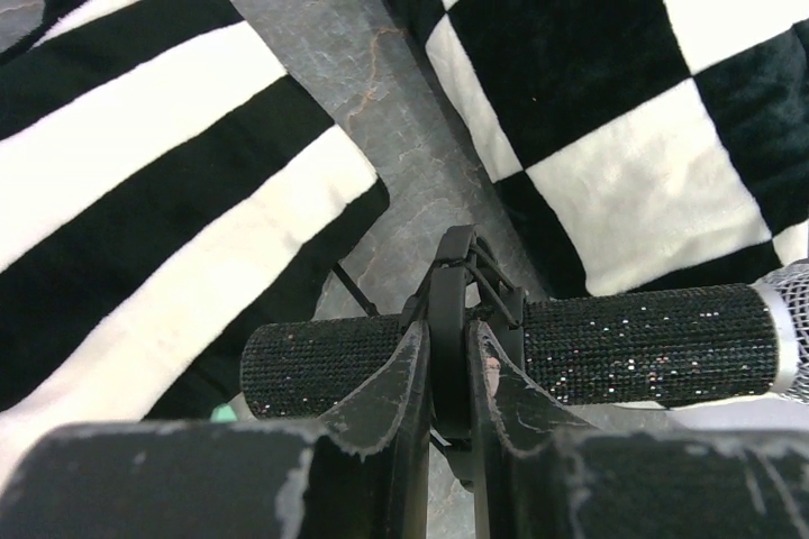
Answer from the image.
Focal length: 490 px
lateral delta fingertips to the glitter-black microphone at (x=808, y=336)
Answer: It comes to 11.0 centimetres to the right.
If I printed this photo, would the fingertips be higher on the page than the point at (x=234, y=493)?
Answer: Yes.
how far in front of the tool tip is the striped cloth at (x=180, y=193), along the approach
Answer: Estimated 16.3 centimetres.
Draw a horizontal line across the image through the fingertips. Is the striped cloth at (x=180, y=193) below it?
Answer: No.
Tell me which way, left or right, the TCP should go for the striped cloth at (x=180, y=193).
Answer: left
